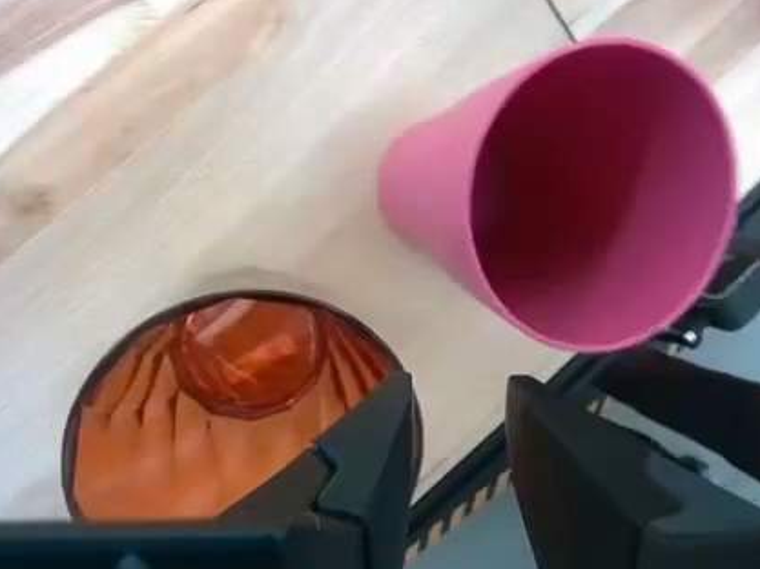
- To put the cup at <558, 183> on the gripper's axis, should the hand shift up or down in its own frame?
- Up
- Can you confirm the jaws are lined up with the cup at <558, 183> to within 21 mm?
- Nope
